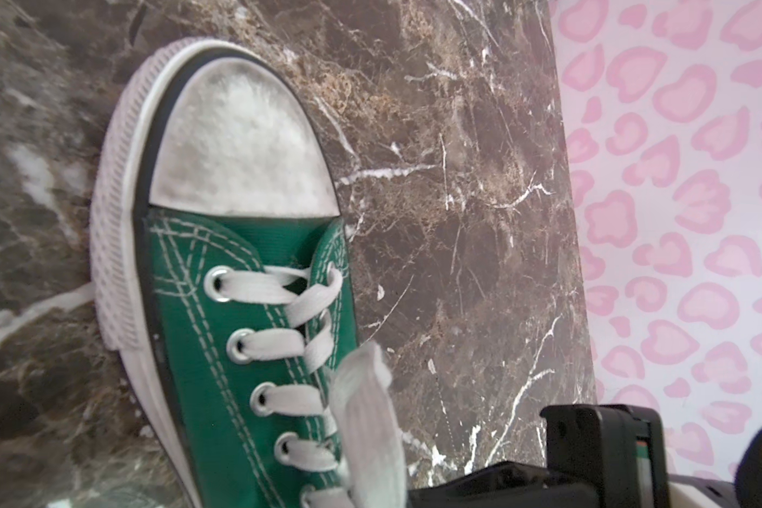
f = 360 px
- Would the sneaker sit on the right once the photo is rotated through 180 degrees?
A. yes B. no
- A
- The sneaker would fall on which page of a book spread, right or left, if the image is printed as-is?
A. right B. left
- B
